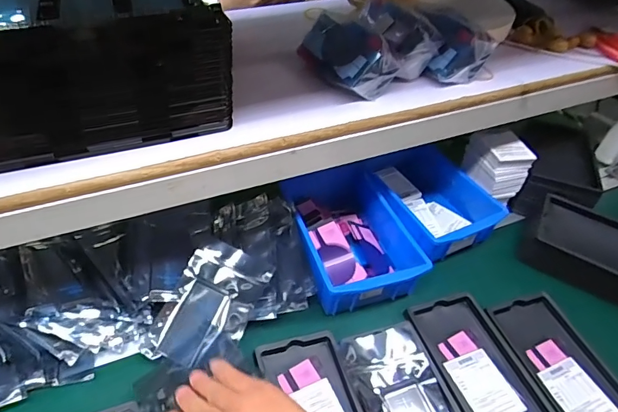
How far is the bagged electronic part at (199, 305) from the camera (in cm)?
49.2
